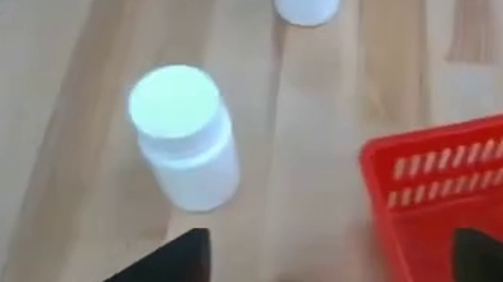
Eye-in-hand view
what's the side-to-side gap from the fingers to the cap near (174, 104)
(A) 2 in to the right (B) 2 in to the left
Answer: (B)
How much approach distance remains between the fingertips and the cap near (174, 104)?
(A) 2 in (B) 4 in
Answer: (B)
